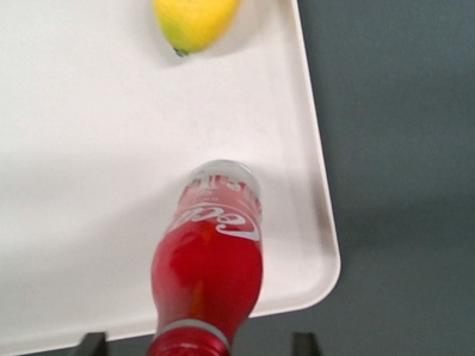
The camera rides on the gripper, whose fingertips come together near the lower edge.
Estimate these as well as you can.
The bottle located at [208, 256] lies roughly 42 millimetres from the fingertips.
